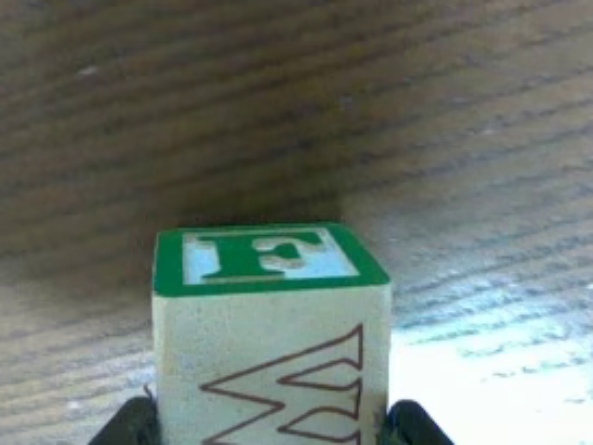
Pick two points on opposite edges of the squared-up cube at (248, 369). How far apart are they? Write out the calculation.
Physical size ~ 2.9 cm
Edges: (157, 374), (387, 363)
Size in pixels = sqrt((387 - 157)**2 + (374 - 363)**2) = 230 px
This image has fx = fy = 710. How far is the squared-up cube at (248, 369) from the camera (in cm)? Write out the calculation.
Depth = focal length * physical size / size in pixels = 710 * 2.9 / 230 = 9.0 cm
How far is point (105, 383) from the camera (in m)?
0.122
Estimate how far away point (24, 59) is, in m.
0.111
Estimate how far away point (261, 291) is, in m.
0.086
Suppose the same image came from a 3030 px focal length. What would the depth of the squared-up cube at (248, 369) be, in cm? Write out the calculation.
Depth = focal length * physical size / size in pixels = 3030 * 2.9 / 230 = 38.2 cm
